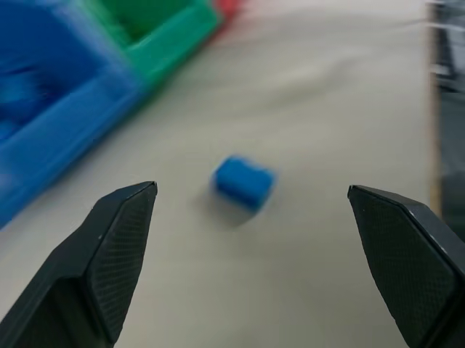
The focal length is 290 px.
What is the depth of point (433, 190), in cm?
16.1
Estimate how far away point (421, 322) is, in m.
0.064
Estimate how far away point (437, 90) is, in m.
0.226
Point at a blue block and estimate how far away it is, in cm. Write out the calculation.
Pixel: (244, 180)
Endpoints: (217, 168), (268, 195)
Apparent size = sqrt((268 - 217)**2 + (195 - 168)**2) = 58 px
True size ~ 3.4 cm
Depth = focal length * true size / apparent size = 290 * 3.4 / 58 = 17.0 cm
